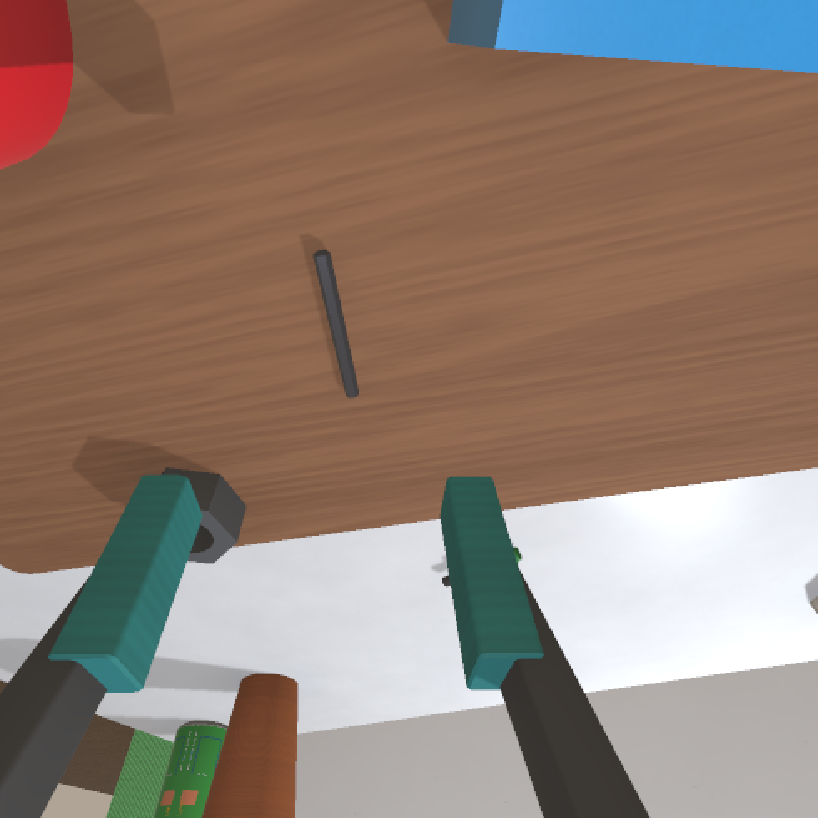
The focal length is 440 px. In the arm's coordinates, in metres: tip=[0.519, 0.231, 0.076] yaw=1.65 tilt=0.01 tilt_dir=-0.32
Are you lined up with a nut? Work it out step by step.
Nut: at (216, 515)
Going straight down, the gripper lands at: (335, 351)
Offset right in the picture ≈ -0.050 m
Offset up in the picture ≈ -0.065 m
Picture right, in the arm's axes = (cos(yaw), sin(yaw)) = (cos(1.65), sin(1.65)) = (-0.079, 0.997)
Picture up, in the arm's axes = (-sin(yaw), cos(yaw)) = (-0.997, -0.079)
Move = offset right × picture right + offset up × picture up = -0.050 × (-0.079, 0.997) + (-0.065) × (-0.997, -0.079) = (0.069, -0.045) m
New position = tip + move = (0.519, 0.231) + (0.069, -0.045) = (0.588, 0.186) m
Distance to move = √(0.069² + (-0.045)²) = 0.082 m
Lined up (within 0.02 m)? 0.082 ≥ 0.02, so no
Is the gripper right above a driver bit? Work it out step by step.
Driver bit: at (336, 321)
Going straight down, the gripper lands at: (335, 351)
Offset right in the picture ≈ 0.001 m
Offset up in the picture ≈ 0.012 m
Picture right, in the arm's axes = (cos(yaw), sin(yaw)) = (cos(1.65), sin(1.65)) = (-0.079, 0.997)
Picture up, in the arm's axes = (-sin(yaw), cos(yaw)) = (-0.997, -0.079)
Move = offset right × picture right + offset up × picture up = 0.001 × (-0.079, 0.997) + 0.012 × (-0.997, -0.079) = (-0.012, 0.000) m
New position = tip + move = (0.519, 0.231) + (-0.012, 0.000) = (0.507, 0.231) m
Distance to move = √((-0.012)² + 0.000²) = 0.012 m
Lined up (within 0.02 m)? 0.012 < 0.02, so yes
